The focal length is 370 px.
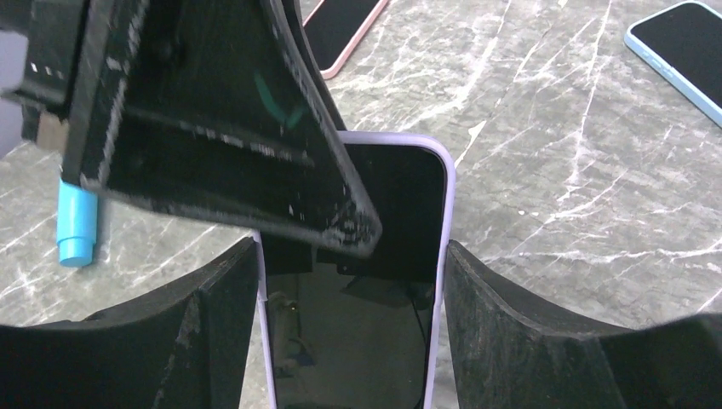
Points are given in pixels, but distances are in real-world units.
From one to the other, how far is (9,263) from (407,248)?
0.47 m

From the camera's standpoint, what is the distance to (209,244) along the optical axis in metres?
0.35

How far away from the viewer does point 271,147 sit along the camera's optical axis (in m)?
0.11

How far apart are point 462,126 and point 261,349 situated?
0.27 m

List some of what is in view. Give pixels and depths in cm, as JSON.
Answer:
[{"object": "lilac case", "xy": [375, 281], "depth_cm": 14.6}, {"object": "pink-cased phone", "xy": [341, 34], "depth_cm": 42.8}]

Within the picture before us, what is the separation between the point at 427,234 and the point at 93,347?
0.10 metres

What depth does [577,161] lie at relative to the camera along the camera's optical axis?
314 millimetres

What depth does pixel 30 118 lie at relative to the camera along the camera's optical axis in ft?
0.28

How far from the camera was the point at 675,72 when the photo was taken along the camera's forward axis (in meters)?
0.32

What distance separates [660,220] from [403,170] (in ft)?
0.85

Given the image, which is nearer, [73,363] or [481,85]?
[73,363]

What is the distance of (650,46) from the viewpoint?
0.34m

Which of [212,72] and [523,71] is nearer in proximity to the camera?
[212,72]

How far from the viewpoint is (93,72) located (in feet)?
0.27

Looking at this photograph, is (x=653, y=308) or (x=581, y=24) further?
(x=581, y=24)

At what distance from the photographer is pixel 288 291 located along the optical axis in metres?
0.15

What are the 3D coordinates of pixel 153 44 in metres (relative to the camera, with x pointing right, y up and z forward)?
(-0.050, 0.037, 0.085)

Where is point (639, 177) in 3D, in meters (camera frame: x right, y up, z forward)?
(0.222, 0.020, 0.298)
